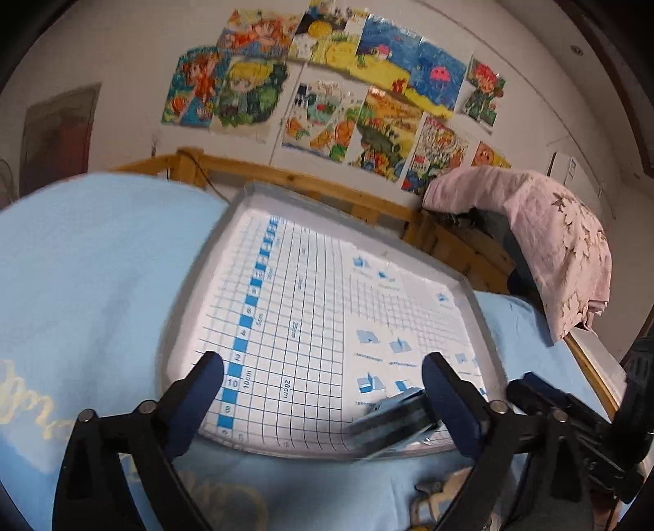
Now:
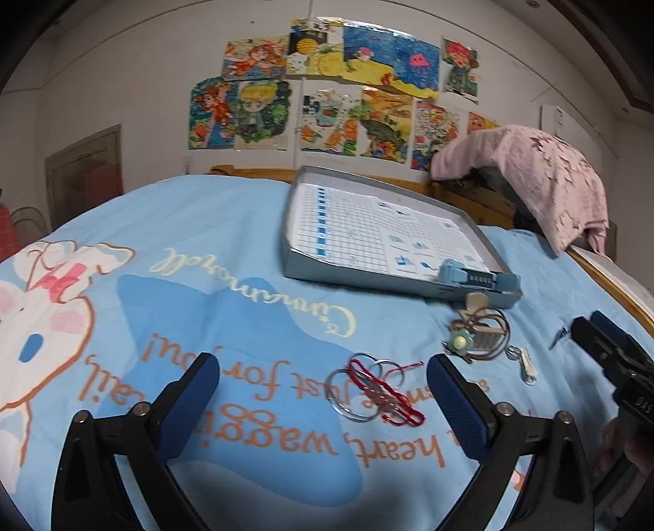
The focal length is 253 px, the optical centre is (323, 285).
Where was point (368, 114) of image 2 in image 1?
[368, 119]
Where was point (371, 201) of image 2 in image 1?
[343, 252]
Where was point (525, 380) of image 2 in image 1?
out of view
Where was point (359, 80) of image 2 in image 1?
[368, 79]
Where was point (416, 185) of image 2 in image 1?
[403, 210]
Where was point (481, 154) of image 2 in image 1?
[489, 195]
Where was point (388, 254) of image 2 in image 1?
[349, 372]
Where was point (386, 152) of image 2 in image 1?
[377, 165]
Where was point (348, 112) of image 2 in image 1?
[346, 112]
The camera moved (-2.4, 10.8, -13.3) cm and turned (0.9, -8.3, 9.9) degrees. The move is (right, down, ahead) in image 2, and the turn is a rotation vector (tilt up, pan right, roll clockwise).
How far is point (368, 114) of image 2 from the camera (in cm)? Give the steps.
Same point in image 1: (368, 119)
Lens distortion: too large to triangulate
Depth: about 97.2 cm
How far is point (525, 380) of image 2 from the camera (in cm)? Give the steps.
Same point in image 1: out of view, so can't triangulate
Depth: about 17.7 cm
